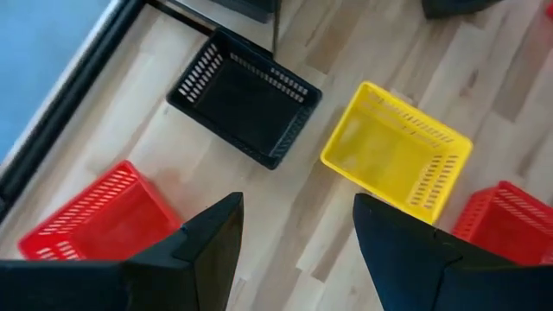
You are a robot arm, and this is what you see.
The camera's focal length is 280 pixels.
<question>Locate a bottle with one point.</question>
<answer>I don't see the bottle anywhere in the frame.</answer>
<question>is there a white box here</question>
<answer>No</answer>
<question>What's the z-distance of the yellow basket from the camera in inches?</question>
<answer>About 15.1 inches.</answer>
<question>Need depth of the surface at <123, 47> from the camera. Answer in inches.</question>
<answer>Roughly 15.3 inches.</answer>
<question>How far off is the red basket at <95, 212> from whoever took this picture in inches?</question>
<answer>14.3 inches or so.</answer>
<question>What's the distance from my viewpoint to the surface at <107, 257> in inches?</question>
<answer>Its depth is about 14.3 inches.</answer>
